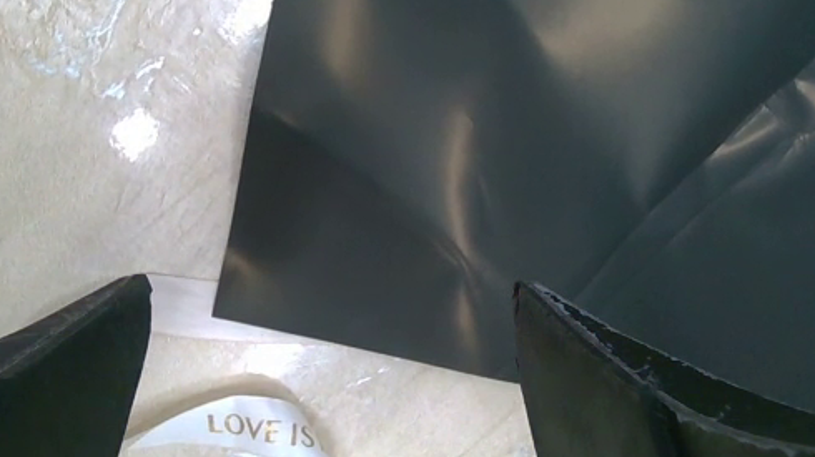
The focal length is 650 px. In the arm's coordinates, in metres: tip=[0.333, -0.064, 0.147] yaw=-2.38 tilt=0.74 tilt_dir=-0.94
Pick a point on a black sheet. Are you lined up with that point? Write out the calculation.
Black sheet: pixel (574, 57)
Where the gripper would land, going straight down: (303, 209)
Offset right in the picture ≈ 0.121 m
Offset up in the picture ≈ 0.068 m
Picture right, in the arm's axes = (cos(yaw), sin(yaw)) = (cos(-2.38), sin(-2.38)) = (-0.724, -0.690)
Picture up, in the arm's axes = (-sin(yaw), cos(yaw)) = (0.690, -0.724)
Move = offset right × picture right + offset up × picture up = 0.121 × (-0.724, -0.690) + 0.068 × (0.690, -0.724) = (-0.041, -0.133) m
Goal = tip + move = (0.333, -0.064) + (-0.041, -0.133) = (0.292, -0.197) m
Distance to move = √((-0.041)² + (-0.133)²) = 0.139 m
Lined up (within 0.02 m)? 0.139 ≥ 0.02, so no
